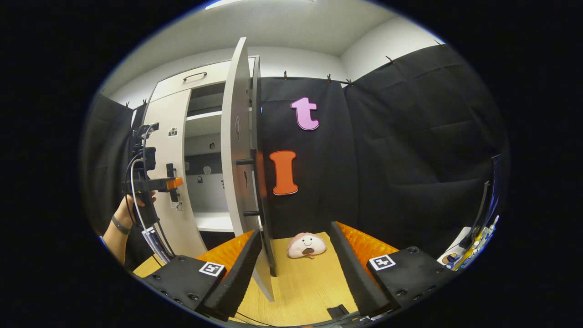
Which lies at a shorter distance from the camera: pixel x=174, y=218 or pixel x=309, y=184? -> Pixel x=174, y=218
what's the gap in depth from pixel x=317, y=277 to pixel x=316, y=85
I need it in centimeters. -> Approx. 50.7 cm
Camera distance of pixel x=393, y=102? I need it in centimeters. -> Approx. 65.0 cm
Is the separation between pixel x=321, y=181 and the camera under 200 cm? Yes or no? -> Yes
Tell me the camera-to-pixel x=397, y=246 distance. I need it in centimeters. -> Approx. 61.1 cm
